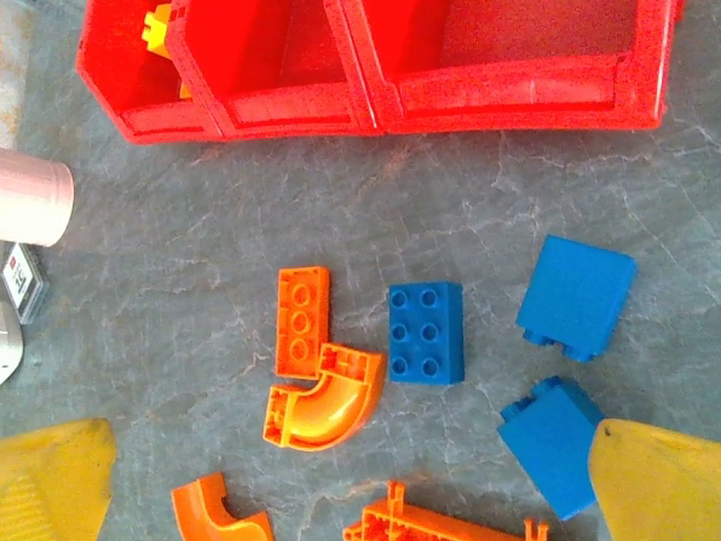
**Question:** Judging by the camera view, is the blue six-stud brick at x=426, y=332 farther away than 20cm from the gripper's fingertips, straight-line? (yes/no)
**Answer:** no

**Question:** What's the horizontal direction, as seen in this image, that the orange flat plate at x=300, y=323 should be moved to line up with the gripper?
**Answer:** right

